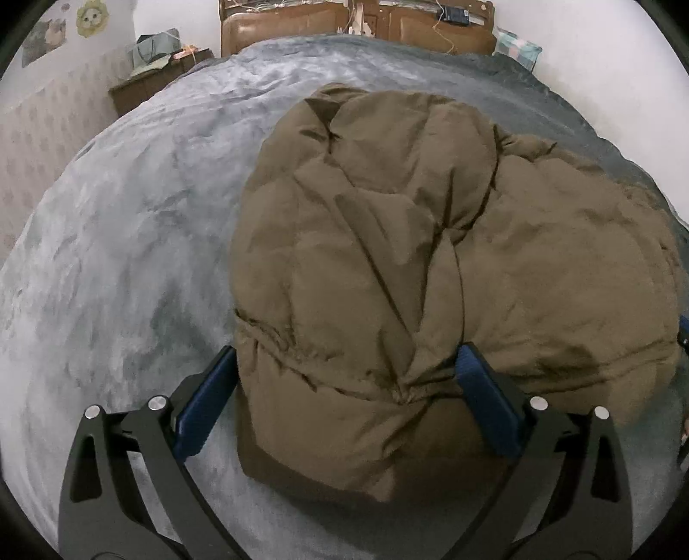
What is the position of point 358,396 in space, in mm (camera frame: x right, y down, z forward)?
(5, 44, 91)

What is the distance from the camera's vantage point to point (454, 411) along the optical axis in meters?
0.090

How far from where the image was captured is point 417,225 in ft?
0.383

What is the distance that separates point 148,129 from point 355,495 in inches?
22.37

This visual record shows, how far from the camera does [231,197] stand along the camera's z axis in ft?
0.654

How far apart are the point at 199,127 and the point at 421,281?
0.387 meters

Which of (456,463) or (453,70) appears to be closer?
(456,463)

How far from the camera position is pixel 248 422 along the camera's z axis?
0.100 metres

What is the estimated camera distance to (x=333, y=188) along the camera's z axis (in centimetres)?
12.1

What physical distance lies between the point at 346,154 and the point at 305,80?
0.520m

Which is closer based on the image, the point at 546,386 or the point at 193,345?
the point at 546,386

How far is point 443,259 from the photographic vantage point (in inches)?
4.70

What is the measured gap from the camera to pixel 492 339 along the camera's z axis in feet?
0.329

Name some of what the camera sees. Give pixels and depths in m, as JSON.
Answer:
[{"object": "grey bed", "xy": [129, 258], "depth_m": 0.155}, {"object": "brown puffer jacket", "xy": [431, 266], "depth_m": 0.119}]

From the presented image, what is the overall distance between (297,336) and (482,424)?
79mm

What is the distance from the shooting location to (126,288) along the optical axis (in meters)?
0.140

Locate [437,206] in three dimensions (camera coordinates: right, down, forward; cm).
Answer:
(4.7, -3.7, 12.6)

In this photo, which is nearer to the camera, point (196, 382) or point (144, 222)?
point (196, 382)
